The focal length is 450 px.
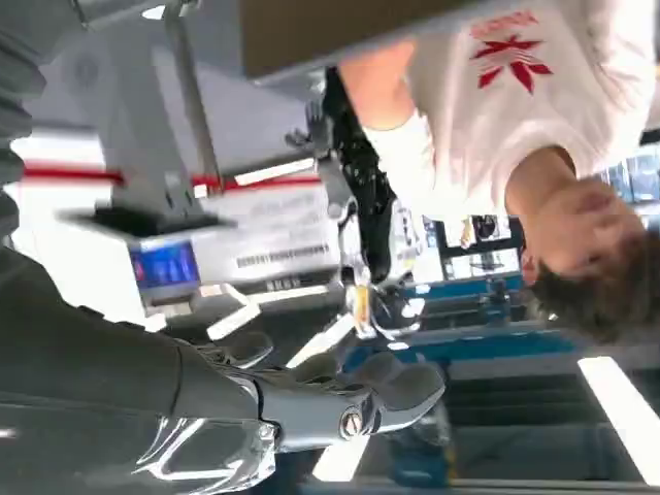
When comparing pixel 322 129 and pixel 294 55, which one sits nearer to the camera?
pixel 294 55

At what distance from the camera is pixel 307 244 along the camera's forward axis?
24.330ft

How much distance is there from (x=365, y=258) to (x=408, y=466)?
40.82 inches

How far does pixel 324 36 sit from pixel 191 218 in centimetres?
130.5

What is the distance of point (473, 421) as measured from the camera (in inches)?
130.90

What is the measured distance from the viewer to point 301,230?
740.2 cm

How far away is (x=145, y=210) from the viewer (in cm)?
129.2

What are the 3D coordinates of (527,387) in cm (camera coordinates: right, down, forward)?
(156.6, 111.1, 354.9)

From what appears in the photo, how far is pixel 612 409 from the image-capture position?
2.630m

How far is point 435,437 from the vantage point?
2.092 m

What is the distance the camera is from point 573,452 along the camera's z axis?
3.023m

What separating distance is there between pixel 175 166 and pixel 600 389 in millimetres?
2950

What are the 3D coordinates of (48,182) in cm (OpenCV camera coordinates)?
(-75.3, -17.5, 117.3)

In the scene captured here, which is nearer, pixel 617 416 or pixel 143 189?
pixel 143 189

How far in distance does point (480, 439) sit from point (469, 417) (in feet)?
0.625

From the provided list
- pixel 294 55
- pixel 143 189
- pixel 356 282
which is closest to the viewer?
pixel 294 55

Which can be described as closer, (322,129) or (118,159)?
(118,159)

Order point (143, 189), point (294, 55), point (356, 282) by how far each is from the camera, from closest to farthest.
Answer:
point (294, 55), point (143, 189), point (356, 282)

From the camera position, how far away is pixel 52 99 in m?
2.600

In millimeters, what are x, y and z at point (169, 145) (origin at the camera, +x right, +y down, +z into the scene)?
(-502, -318, 1386)

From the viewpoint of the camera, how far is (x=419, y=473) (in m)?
2.061

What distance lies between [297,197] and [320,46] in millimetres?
7217

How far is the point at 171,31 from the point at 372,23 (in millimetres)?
1996
